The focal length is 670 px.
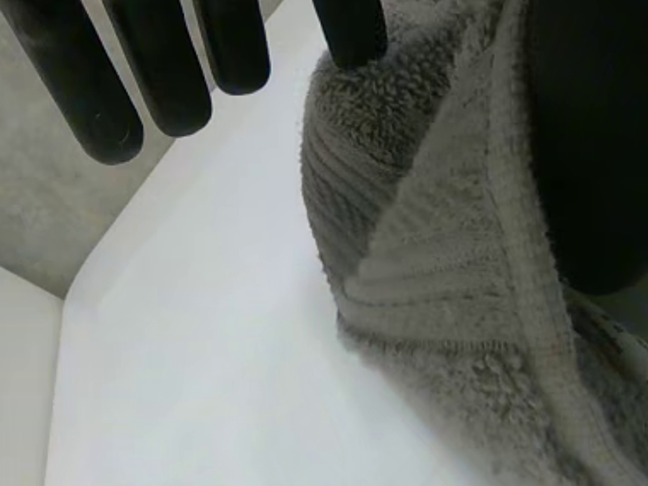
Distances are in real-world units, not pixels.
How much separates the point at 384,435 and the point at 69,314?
48.2cm

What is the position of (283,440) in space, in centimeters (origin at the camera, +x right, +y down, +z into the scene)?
(-1.5, 7.3, 25.1)

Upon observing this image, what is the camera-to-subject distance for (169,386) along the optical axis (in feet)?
1.188

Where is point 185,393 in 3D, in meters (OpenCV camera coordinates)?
(-0.071, 0.076, 0.343)

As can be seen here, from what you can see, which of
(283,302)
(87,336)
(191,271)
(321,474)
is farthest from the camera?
(87,336)

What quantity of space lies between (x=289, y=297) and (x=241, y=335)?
3.7 cm

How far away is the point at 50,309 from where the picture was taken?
25.28 inches

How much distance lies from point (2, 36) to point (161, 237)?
0.254m

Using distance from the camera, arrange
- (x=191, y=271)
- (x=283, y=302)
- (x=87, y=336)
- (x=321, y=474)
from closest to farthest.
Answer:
(x=321, y=474) → (x=283, y=302) → (x=191, y=271) → (x=87, y=336)

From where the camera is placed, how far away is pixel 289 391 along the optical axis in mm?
267

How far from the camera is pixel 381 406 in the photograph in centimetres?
21.9

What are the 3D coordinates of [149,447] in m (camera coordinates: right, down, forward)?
(-0.088, 0.103, 0.342)

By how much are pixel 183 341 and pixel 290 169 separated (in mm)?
117

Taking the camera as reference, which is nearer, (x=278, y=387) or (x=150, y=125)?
(x=278, y=387)

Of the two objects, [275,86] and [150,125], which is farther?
[150,125]

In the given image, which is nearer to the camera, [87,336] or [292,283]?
[292,283]

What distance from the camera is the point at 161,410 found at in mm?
354

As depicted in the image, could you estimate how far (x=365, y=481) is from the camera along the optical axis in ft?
0.672

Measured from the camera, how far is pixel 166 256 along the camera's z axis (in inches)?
19.28

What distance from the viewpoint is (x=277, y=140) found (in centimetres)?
44.0

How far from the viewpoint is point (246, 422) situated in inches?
11.03

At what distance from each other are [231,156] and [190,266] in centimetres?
10.5

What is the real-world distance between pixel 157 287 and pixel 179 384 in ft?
0.414
